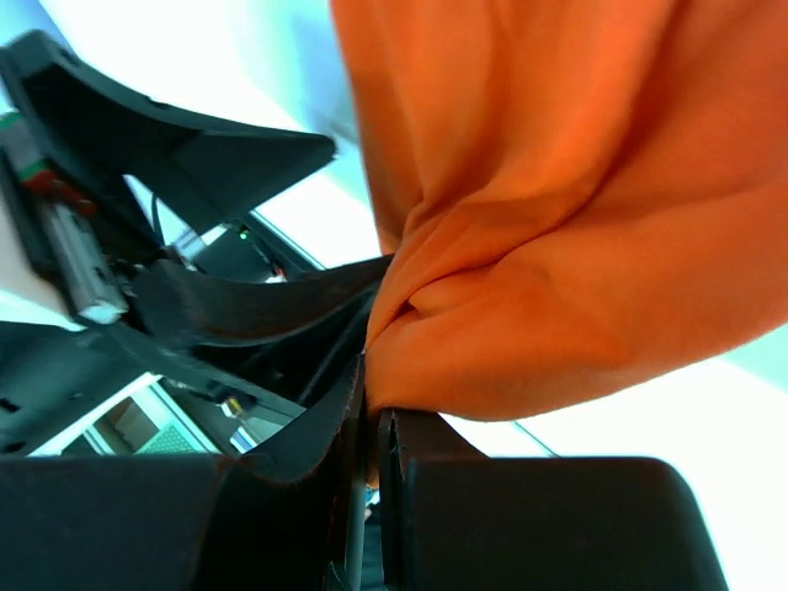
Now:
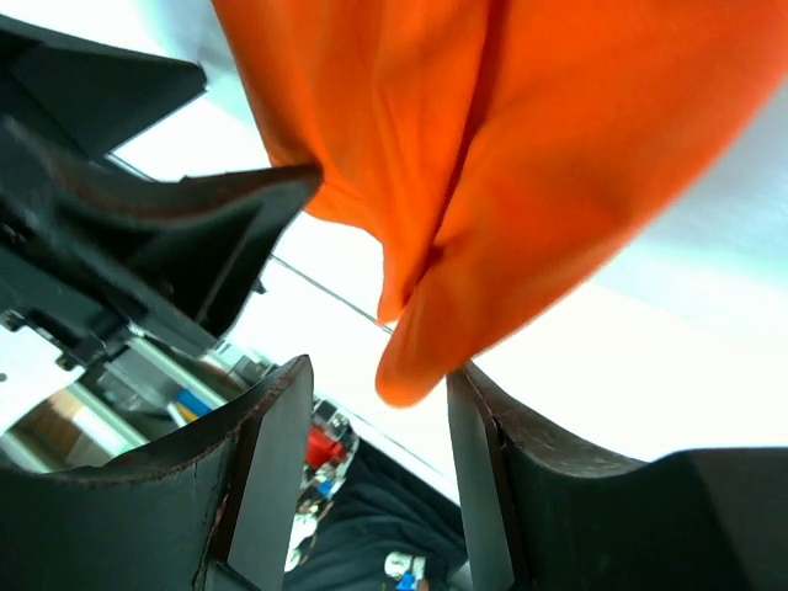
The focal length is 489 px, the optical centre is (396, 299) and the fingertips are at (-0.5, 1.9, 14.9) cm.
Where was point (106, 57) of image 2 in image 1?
[254, 138]
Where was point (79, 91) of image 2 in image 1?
[226, 159]
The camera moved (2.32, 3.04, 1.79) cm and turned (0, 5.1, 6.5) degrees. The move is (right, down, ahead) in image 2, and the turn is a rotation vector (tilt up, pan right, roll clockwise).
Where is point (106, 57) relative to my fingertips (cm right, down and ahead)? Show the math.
Match in image 1: (254, 138)
Lens distortion: small
With the camera's turn undone = (254, 138) rotated by (0, -5.1, -6.5) degrees = (187, 153)
Parallax in y = 153 - 57 = 96 px
Pixels from centre = 153 - 299 = -146 px
Depth = (focal length * move down - pixels from centre * move ahead) / parallax = (489 * 3.04 - (-146) * 1.79) / 96 = (1486.56 - (-261.34)) / 96 = 1747.9 / 96 = 18.2 cm
Right of the camera ~ -11.0 cm
Down from the camera ~ -9.2 cm
From the fingertips = (right, down, depth) - fingertips = (-11.0, -9.2, 18.2) - (-0.5, 1.9, 14.9) = (-10.5, -11.1, 3.3) cm
Between the fingers? no
